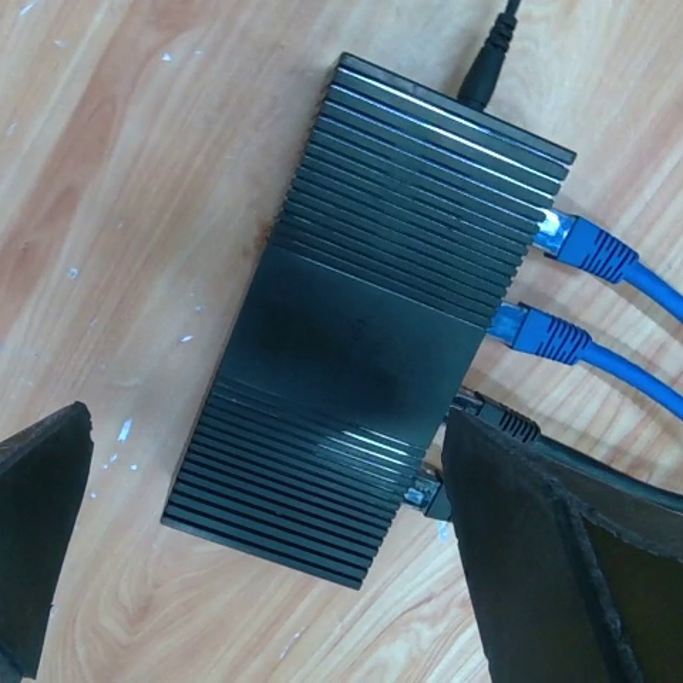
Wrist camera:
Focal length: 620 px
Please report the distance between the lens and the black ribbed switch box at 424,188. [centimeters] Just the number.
15.8

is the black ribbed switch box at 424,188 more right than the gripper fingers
yes

